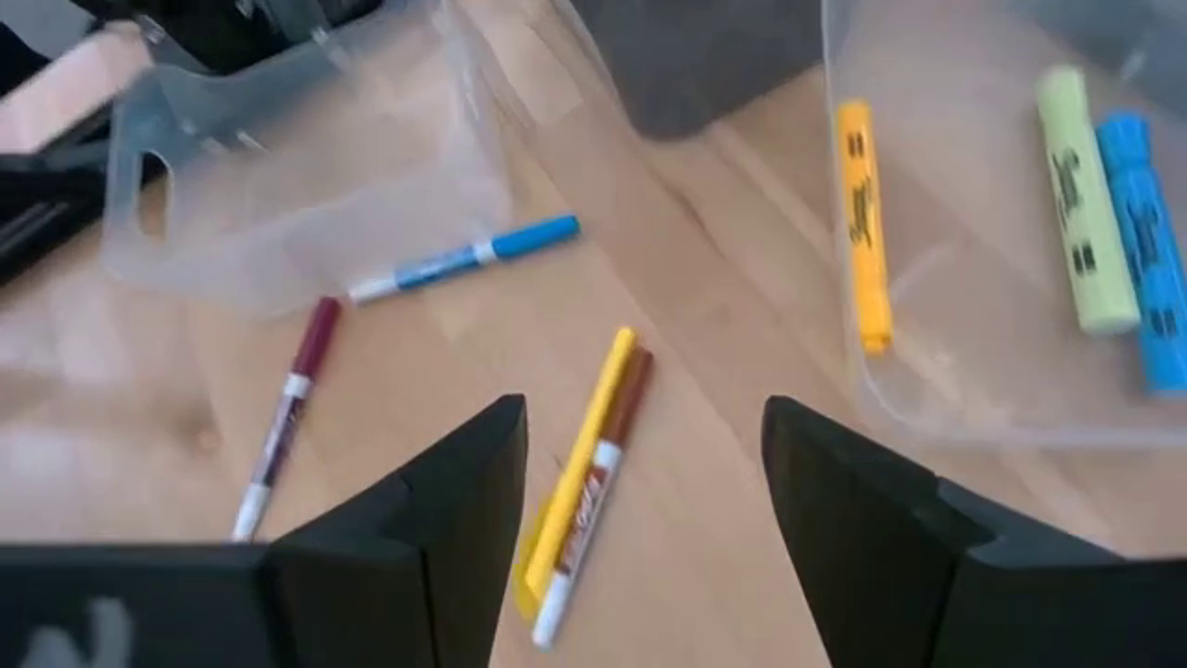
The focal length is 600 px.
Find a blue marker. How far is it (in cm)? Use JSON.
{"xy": [529, 240], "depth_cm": 32.0}
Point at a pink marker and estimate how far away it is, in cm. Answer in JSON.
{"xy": [319, 331], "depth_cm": 33.6}
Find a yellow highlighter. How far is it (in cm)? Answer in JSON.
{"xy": [855, 119], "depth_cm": 28.0}
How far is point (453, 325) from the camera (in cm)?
32.5
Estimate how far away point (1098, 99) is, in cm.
27.3
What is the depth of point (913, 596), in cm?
6.6
